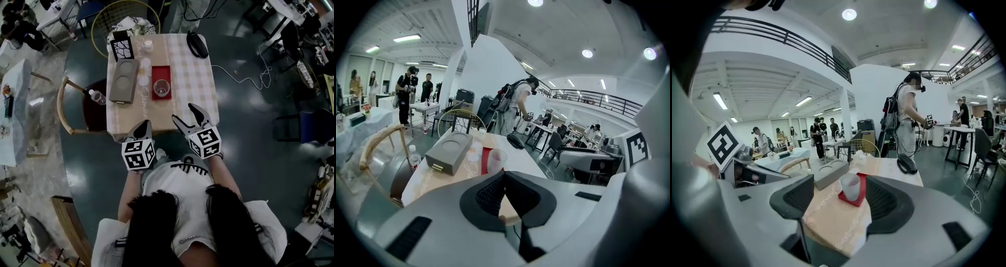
[request] Depth of the surface at 857,140 minus depth of the cup located at 850,186 (feet)? Number only.
[reply] 4.2
[request] Which is nearer to us in this shot, the surface at 863,90 or the surface at 889,92?
[reply] surface at 889,92
[request] Could you estimate how far the surface at 871,126 is from the camera (feet)? Number only.
[reply] 8.3
[request] What's the range from the camera to the surface at 805,110 (feet)? Number only.
[reply] 14.9
[request] In this photo, does the surface at 775,78 lie less than 2.5 feet from the point the shot was taken from? Answer yes or no.
[reply] No.
[request] I'd like to know the distance between the cup located at 850,186 and the surface at 804,190. Give it in feet. Number only.
[reply] 0.7
